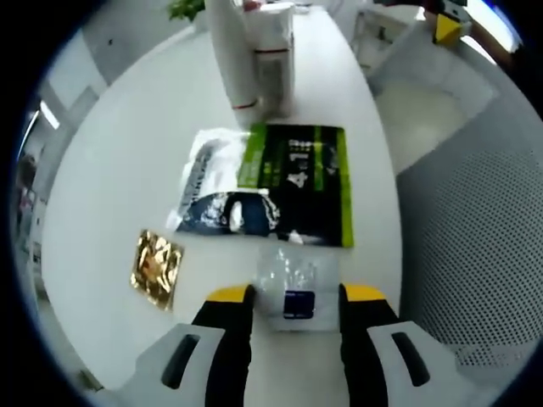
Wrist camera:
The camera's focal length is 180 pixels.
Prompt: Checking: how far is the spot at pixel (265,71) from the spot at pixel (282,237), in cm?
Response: 13.8 cm

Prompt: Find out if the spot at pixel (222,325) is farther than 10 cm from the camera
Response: No

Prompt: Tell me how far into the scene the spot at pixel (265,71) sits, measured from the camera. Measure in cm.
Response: 11.7 cm

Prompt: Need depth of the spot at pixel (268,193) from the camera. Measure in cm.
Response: 14.5 cm

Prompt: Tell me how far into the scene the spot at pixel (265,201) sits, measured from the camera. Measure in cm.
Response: 14.3 cm

